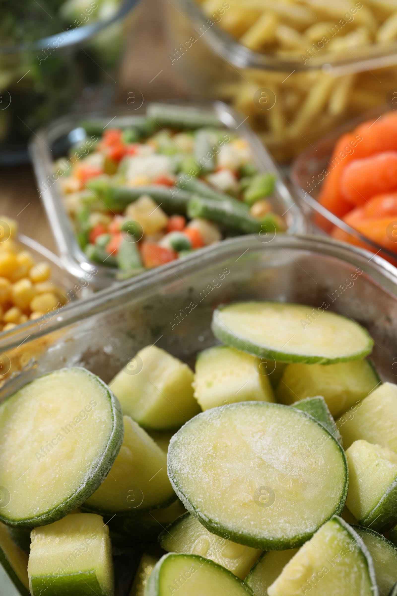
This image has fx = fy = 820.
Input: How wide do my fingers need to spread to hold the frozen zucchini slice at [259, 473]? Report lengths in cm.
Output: Probably around 4.9 cm.
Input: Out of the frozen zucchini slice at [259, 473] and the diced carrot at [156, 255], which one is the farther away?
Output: The diced carrot.
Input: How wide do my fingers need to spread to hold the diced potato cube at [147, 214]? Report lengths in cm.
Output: Approximately 1.1 cm.
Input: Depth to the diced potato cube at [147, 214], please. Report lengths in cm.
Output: Looks like 33.2 cm.
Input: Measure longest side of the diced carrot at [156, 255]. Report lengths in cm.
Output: About 1.5 cm, I think.
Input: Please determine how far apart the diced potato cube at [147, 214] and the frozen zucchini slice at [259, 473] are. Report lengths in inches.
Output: It comes to 5.6 in.
